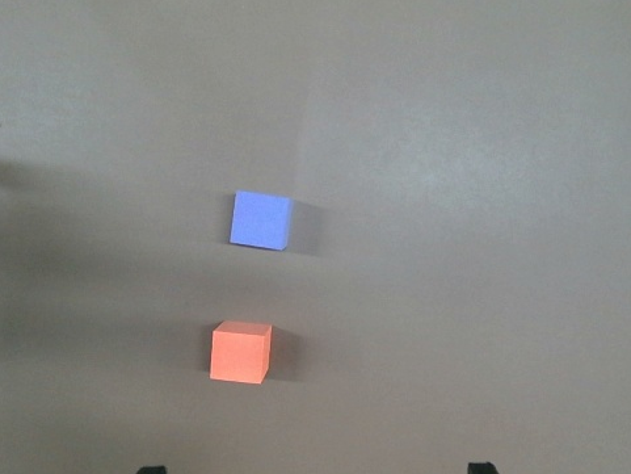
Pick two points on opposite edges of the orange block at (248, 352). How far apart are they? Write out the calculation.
Real size ≈ 7.0 cm
Edges: (211, 349), (270, 355)
Size in pixels = √((270 − 211)² + (355 − 349)²) = 59 px
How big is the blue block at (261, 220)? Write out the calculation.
Real size ≈ 6.6 cm
Edges: (232, 216), (289, 224)
Size in pixels = √((289 − 232)² + (224 − 216)²) = 58 px
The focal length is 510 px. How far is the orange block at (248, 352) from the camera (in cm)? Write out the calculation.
Depth = focal length × real size / size in pixels = 510 × 7.0 / 59 = 60.5 cm
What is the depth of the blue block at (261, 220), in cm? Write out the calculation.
Depth = focal length × real size / size in pixels = 510 × 6.6 / 58 = 58.0 cm
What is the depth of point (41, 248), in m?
0.649
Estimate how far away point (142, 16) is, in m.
0.604
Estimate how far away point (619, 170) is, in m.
0.630
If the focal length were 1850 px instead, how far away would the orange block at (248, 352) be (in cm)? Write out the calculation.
Depth = focal length × real size / size in pixels = 1850 × 7.0 / 59 = 219.5 cm
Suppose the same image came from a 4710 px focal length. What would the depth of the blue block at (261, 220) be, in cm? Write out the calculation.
Depth = focal length × real size / size in pixels = 4710 × 6.6 / 58 = 536.0 cm
